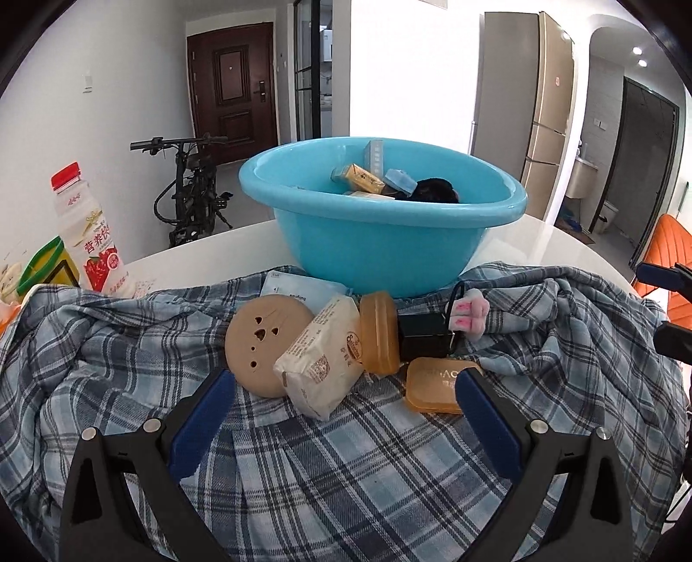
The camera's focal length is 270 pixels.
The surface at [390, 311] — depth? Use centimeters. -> 19.4 centimeters from the camera.
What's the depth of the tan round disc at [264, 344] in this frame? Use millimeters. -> The depth is 195 millimeters.
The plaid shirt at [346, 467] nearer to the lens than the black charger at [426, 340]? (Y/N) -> Y.
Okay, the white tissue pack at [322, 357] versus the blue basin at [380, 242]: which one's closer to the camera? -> Closer: the white tissue pack
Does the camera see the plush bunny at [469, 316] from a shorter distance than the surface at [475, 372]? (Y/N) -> N.
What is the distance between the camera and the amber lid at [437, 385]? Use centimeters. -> 17.7 centimeters.
